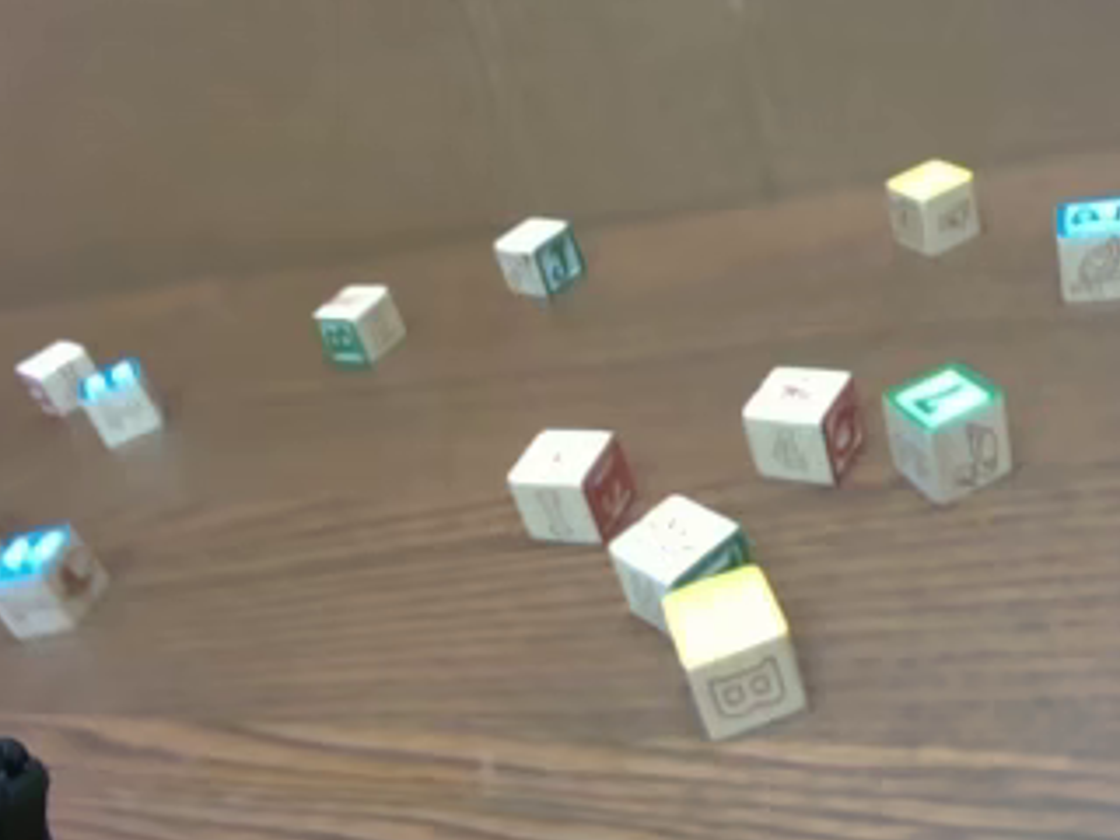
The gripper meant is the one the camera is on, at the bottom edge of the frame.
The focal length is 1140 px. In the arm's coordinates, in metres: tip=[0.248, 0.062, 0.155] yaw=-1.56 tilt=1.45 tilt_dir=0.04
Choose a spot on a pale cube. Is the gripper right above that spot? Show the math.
Pale cube: pixel (568, 477)
Where the gripper would land: below the image
Gap right in the image ≈ -0.067 m
Gap up in the image ≈ 0.255 m
Image right, in the arm's axes = (cos(yaw), sin(yaw)) = (cos(-1.56), sin(-1.56)) = (0.011, -1.000)
Image up, in the arm's axes = (-sin(yaw), cos(yaw)) = (1.000, 0.011)
Move = gap right × image right + gap up × image up = -0.067 × (0.011, -1.000) + 0.255 × (1.000, 0.011) = (0.254, 0.070) m
Goal = tip + move = (0.248, 0.062) + (0.254, 0.070) = (0.502, 0.132) m
Length of the move = √(0.254² + 0.070²) = 0.263 m
Lined up (within 0.02 m)? 0.263 ≥ 0.02, so no
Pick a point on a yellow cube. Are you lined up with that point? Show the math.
Yellow cube: pixel (722, 614)
Where the gripper would land: below the image
Gap right in the image ≈ -0.016 m
Gap up in the image ≈ 0.172 m
Image right, in the arm's axes = (cos(yaw), sin(yaw)) = (cos(-1.56), sin(-1.56)) = (0.011, -1.000)
Image up, in the arm's axes = (-sin(yaw), cos(yaw)) = (1.000, 0.011)
Move = gap right × image right + gap up × image up = -0.016 × (0.011, -1.000) + 0.172 × (1.000, 0.011) = (0.172, 0.018) m
Goal = tip + move = (0.248, 0.062) + (0.172, 0.018) = (0.420, 0.080) m
Length of the move = √(0.172² + 0.018²) = 0.173 m
Lined up (within 0.02 m)? 0.173 ≥ 0.02, so no
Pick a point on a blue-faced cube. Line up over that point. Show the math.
Blue-faced cube: pixel (1097, 222)
Where the gripper would land: below the image
Gap right in the image ≈ 0.141 m
Gap up in the image ≈ 0.347 m
Image right, in the arm's axes = (cos(yaw), sin(yaw)) = (cos(-1.56), sin(-1.56)) = (0.011, -1.000)
Image up, in the arm's axes = (-sin(yaw), cos(yaw)) = (1.000, 0.011)
Move = gap right × image right + gap up × image up = 0.141 × (0.011, -1.000) + 0.347 × (1.000, 0.011) = (0.349, -0.137) m
Goal = tip + move = (0.248, 0.062) + (0.349, -0.137) = (0.597, -0.075) m
Length of the move = √(0.349² + (-0.137)²) = 0.375 m
Lined up before moving (within 0.02 m)? 0.375 ≥ 0.02, so no
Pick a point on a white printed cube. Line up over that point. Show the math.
White printed cube: pixel (950, 456)
Where the gripper would land: below the image
Gap right in the image ≈ 0.059 m
Gap up in the image ≈ 0.237 m
Image right, in the arm's axes = (cos(yaw), sin(yaw)) = (cos(-1.56), sin(-1.56)) = (0.011, -1.000)
Image up, in the arm's axes = (-sin(yaw), cos(yaw)) = (1.000, 0.011)
Move = gap right × image right + gap up × image up = 0.059 × (0.011, -1.000) + 0.237 × (1.000, 0.011) = (0.238, -0.056) m
Goal = tip + move = (0.248, 0.062) + (0.238, -0.056) = (0.486, 0.006) m
Length of the move = √(0.238² + (-0.056)²) = 0.244 m
Lined up before moving (within 0.02 m)? 0.244 ≥ 0.02, so no
